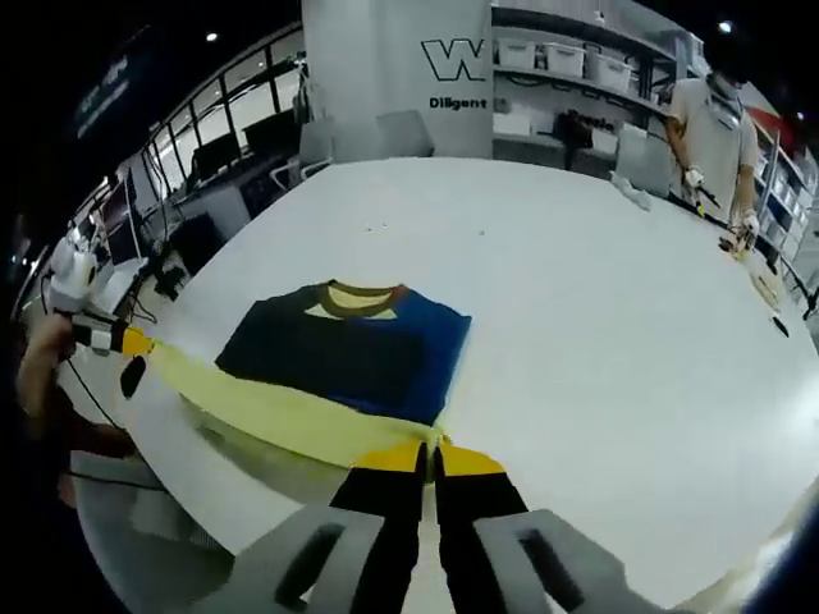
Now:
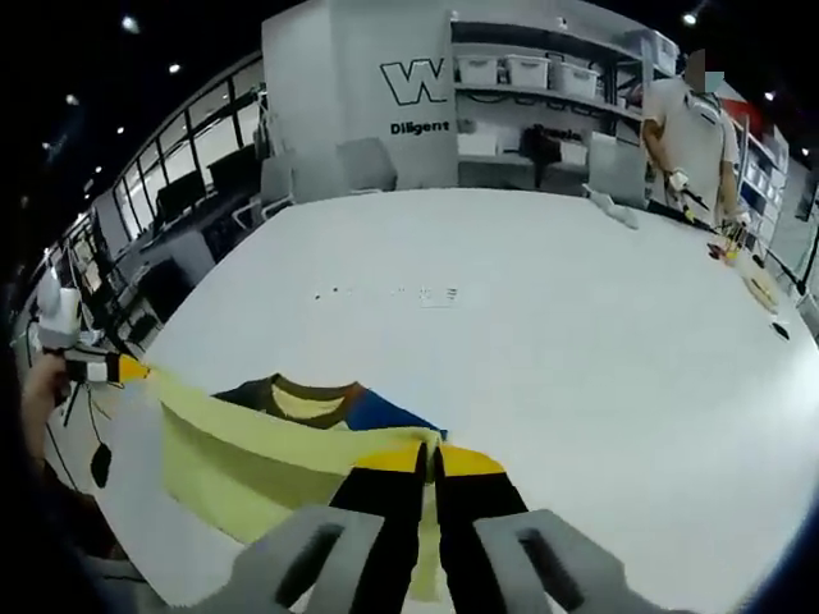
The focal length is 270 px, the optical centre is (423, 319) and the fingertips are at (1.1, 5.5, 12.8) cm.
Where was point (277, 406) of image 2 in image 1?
[332, 300]
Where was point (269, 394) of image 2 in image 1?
[326, 293]
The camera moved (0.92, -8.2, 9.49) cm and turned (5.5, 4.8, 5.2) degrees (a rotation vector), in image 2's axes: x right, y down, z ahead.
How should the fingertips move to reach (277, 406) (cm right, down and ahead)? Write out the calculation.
Match in image 1: (332, 300)
Lens distortion: too large to triangulate
Depth by eye ≈ 28.1 cm
Right of the camera ≈ -17.7 cm
Down from the camera ≈ 10.5 cm
From the fingertips = (right, down, depth) − fingertips = (-17.7, 10.5, 28.1) − (1.1, 5.5, 12.8) = (-18.8, 5.0, 15.3) cm
Would closing now pinch that exact spot? no
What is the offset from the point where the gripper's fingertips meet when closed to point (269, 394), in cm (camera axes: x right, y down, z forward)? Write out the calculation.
Match in image 1: (326, 293)
Lens distortion: too large to triangulate
Depth by eye ≈ 29.4 cm
Right of the camera ≈ -19.6 cm
Down from the camera ≈ 9.6 cm
From the fingertips = (right, down, depth) − fingertips = (-19.6, 9.6, 29.4) − (1.1, 5.5, 12.8) = (-20.7, 4.1, 16.6) cm
Would closing now pinch that exact spot? no
